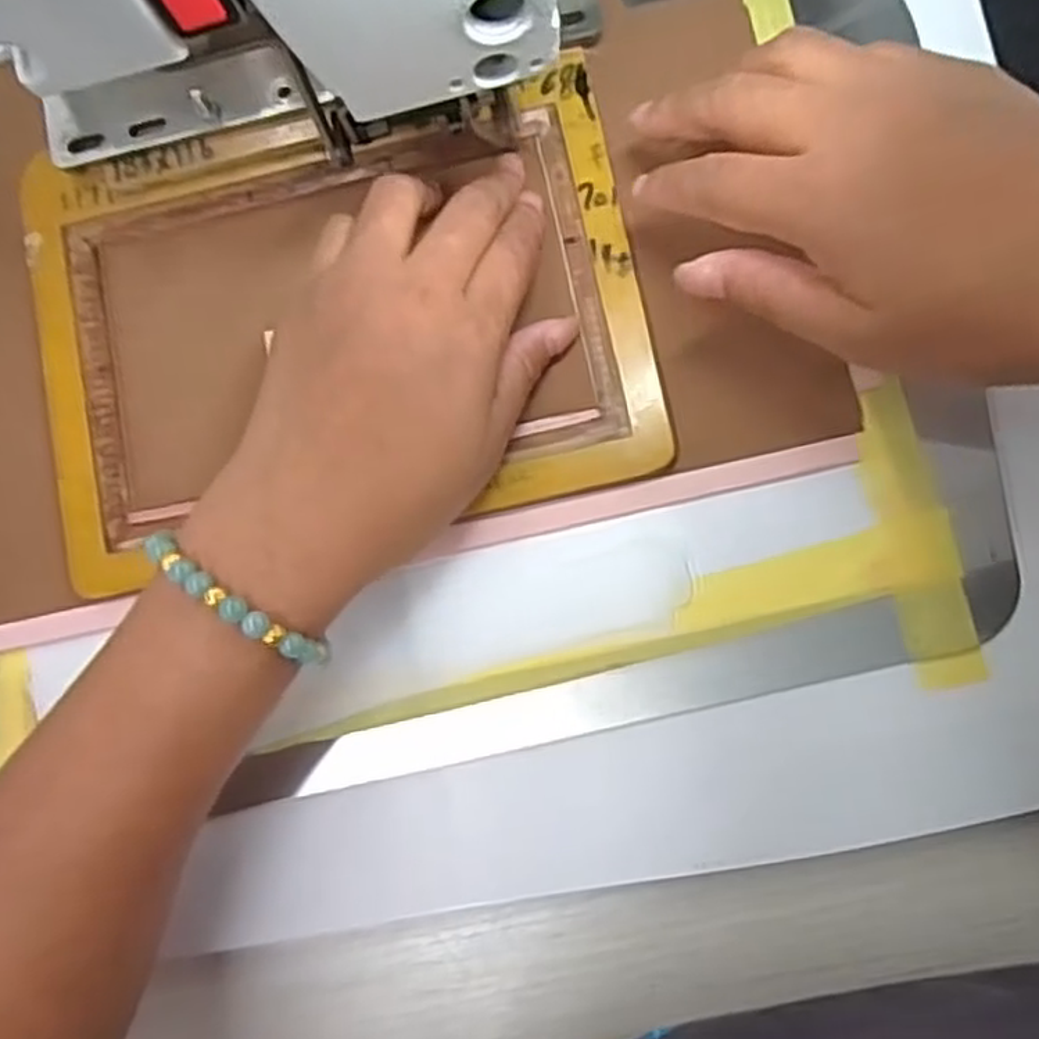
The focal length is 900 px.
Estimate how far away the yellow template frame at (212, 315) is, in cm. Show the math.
Opposite edges: (42, 385), (630, 257)
Actual size ≈ 22.9 cm
Size in pixels = √((630 − 42)² + (385 − 257)²) = 602 px
Distance from the camera = focal length × actual size / size in pixels = 900 × 22.9 / 602 = 34.2 cm
